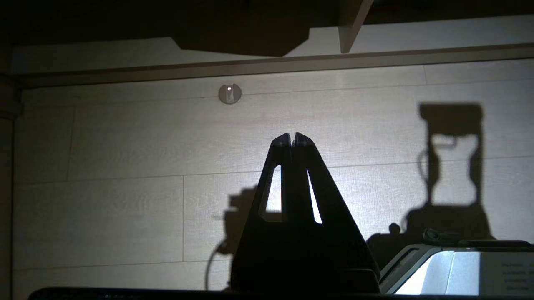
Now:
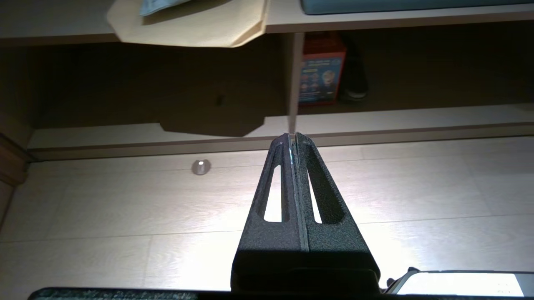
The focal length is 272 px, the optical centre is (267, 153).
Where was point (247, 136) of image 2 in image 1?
[286, 55]
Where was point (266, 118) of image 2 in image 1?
[311, 30]
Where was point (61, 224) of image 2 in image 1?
[80, 164]
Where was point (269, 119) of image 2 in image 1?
[315, 31]
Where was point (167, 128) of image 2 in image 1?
[184, 46]
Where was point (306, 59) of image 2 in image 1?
out of view
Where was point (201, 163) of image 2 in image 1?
[229, 89]
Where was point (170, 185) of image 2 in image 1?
[196, 117]
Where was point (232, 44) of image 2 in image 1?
out of view
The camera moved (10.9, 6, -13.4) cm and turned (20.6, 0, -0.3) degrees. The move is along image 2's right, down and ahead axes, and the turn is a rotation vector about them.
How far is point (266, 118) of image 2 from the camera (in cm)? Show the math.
Match in image 1: (311, 30)
Lens distortion: small
Without the rotation = (311, 30) rotated by (-20.6, 0, 0.3) degrees = (308, 135)
Disparity in x = 308 − 266 = 42 px
Pixels from centre = 308 − 267 = 41 px
Depth = (focal length × move right − pixels from centre × move ahead) ÷ disparity = (272 × 10.9 − 41 × (-13.4)) ÷ 42 = (2964.8 − (-549.4)) ÷ 42 = 3514.2 ÷ 42 = 83.7 cm
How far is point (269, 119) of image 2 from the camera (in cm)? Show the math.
Match in image 1: (315, 31)
Lens distortion: small
Without the rotation = (315, 31) rotated by (-20.6, 0, 0.3) degrees = (311, 136)
Disparity in x = 311 − 269 = 42 px
Pixels from centre = 311 − 267 = 44 px
Depth = (focal length × move right − pixels from centre × move ahead) ÷ disparity = (272 × 10.9 − 44 × (-13.4)) ÷ 42 = (2964.8 − (-589.6)) ÷ 42 = 3554.4 ÷ 42 = 84.6 cm
